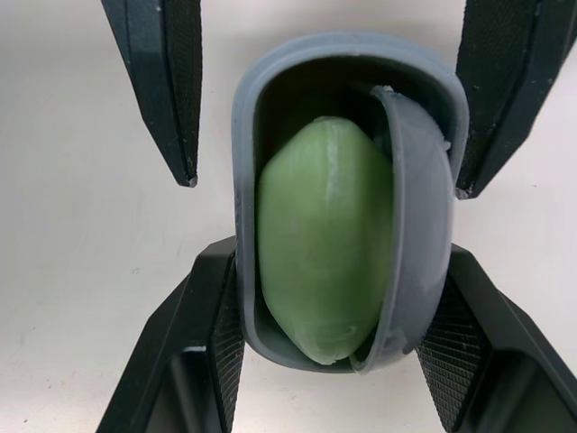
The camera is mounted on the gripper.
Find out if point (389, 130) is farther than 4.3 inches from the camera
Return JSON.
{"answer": false}

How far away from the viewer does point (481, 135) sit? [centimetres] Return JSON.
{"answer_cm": 7.2}

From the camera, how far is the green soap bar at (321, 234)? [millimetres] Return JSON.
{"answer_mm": 55}

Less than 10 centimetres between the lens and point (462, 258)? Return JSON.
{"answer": true}

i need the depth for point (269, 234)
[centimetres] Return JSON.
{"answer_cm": 6.1}

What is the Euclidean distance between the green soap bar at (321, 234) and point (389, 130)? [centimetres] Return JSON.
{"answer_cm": 2.3}

